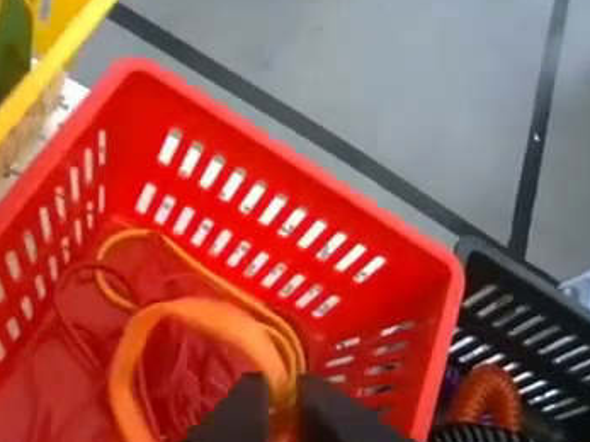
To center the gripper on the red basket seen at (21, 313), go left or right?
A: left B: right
A
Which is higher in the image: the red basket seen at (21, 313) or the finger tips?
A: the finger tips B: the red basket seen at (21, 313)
B
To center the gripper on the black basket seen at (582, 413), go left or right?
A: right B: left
A
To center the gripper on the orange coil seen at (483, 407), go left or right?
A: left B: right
B
